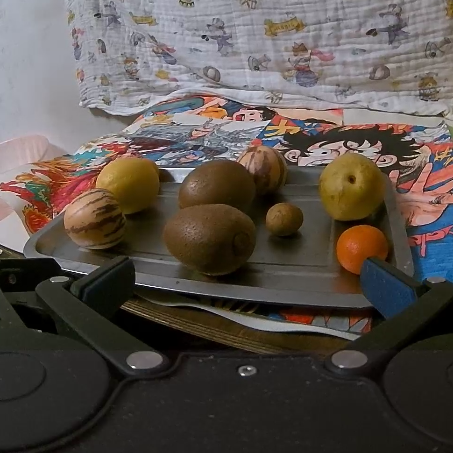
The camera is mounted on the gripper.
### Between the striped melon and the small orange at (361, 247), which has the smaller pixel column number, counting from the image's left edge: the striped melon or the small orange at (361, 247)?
the striped melon

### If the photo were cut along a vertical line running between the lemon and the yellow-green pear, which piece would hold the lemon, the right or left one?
left

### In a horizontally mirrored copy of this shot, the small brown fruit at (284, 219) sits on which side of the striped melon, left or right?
left

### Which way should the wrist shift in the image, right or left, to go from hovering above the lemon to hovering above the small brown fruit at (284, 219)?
right

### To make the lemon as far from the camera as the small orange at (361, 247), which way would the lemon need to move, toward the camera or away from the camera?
toward the camera

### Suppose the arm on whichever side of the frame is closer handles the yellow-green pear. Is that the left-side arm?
no

